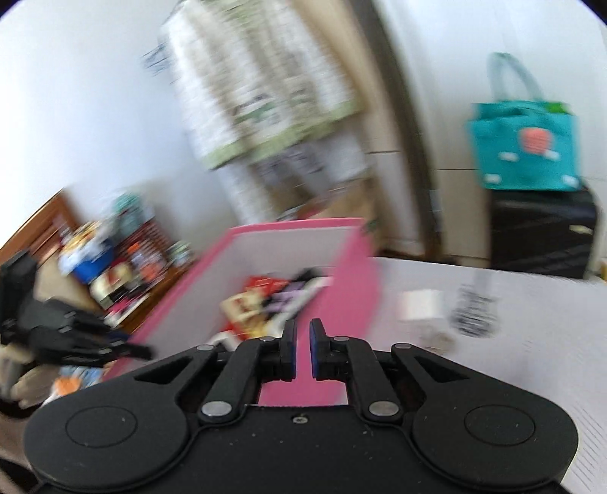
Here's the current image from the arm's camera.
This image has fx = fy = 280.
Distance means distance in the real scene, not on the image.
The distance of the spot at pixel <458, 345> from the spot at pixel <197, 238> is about 138 cm.
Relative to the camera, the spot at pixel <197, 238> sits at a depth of 142 cm.
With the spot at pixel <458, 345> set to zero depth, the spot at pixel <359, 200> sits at 84 cm.
